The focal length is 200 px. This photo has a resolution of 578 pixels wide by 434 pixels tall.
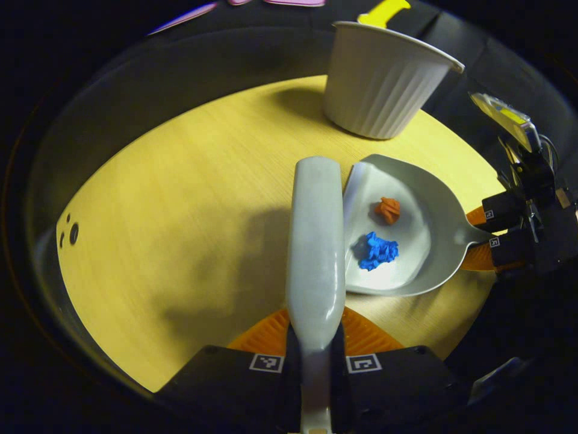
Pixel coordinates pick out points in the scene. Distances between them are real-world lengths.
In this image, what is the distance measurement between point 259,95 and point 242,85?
6.8 centimetres

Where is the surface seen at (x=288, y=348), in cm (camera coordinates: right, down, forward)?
(-0.3, 8.0, 8.2)

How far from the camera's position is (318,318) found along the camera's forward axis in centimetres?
9.3

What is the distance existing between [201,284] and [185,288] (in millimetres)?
24

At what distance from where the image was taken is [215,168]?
24.8 cm

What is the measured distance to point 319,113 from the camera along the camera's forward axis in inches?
12.39

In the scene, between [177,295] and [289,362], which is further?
[177,295]

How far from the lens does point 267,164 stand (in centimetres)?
25.4

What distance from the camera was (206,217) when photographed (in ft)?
0.718

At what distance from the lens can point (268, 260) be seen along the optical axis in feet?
0.661

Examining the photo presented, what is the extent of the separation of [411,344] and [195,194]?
1.143 ft

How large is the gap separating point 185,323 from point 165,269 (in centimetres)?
7.7

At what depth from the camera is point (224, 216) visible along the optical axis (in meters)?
0.221

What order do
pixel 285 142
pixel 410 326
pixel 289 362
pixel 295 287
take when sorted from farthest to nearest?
1. pixel 285 142
2. pixel 410 326
3. pixel 295 287
4. pixel 289 362

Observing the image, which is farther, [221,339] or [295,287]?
[221,339]

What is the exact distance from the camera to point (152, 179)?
236 millimetres

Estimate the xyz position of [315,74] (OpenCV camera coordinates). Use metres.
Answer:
(0.056, -0.462, 0.402)

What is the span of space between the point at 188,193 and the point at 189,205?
2.1 cm

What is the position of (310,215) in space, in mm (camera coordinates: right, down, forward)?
(13, -1, 120)

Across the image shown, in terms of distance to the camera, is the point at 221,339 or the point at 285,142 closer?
the point at 221,339

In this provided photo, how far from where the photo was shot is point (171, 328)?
0.530ft

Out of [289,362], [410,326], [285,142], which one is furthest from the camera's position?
[285,142]

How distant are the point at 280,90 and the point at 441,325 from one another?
0.582 metres
